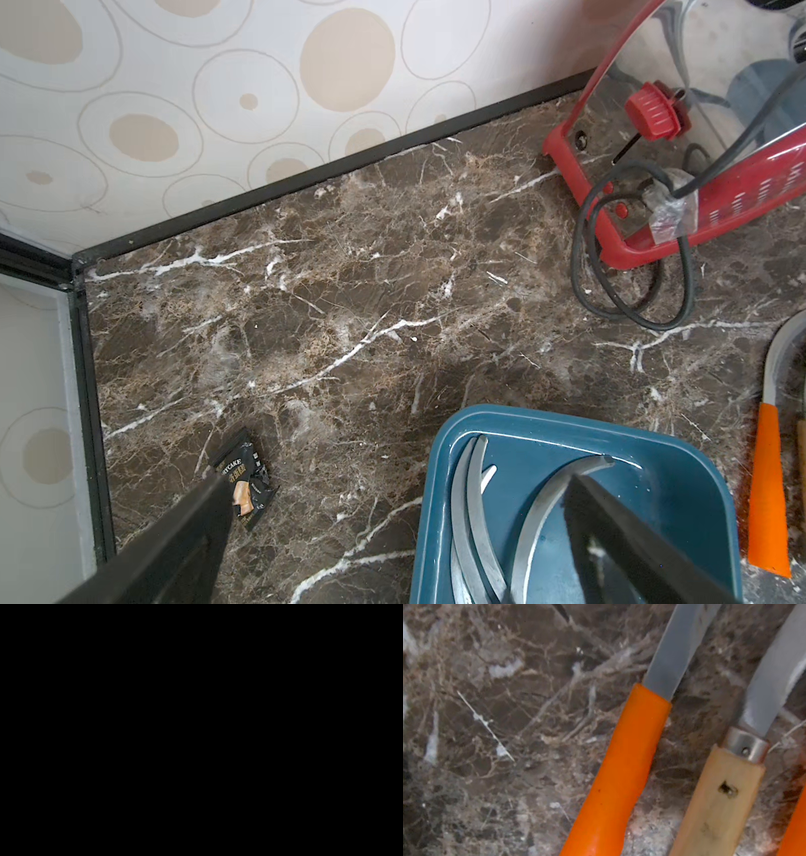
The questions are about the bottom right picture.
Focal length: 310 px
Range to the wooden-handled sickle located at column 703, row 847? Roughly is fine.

10 cm

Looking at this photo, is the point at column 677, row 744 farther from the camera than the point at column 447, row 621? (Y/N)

N

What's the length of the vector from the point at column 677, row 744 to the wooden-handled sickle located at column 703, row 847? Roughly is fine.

4 cm

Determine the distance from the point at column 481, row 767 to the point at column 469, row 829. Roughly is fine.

3 cm

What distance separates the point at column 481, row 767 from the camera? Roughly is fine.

15 cm

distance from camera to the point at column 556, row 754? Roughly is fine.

14 cm

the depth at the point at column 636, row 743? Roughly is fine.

11 cm

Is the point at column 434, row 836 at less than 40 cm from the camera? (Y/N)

Y

